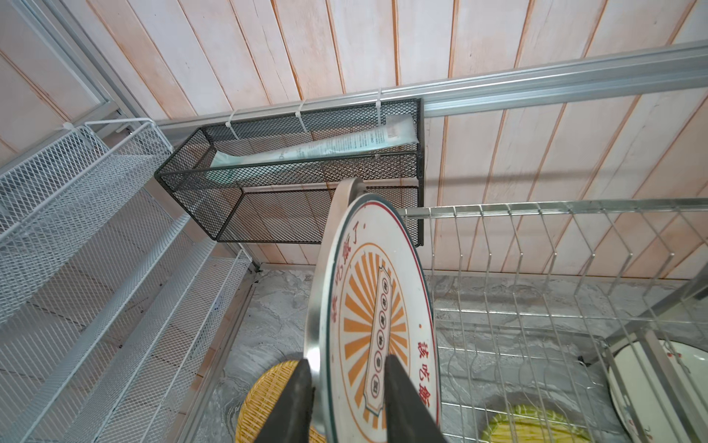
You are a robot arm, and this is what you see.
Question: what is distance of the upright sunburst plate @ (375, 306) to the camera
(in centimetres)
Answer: 15.5 centimetres

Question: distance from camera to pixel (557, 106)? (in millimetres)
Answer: 321 millimetres

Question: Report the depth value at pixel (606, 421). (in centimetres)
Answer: 36.4 centimetres

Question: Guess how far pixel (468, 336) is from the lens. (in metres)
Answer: 0.472 metres

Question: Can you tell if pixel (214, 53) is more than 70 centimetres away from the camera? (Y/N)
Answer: N

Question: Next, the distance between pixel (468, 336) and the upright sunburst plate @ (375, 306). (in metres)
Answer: 0.410 metres

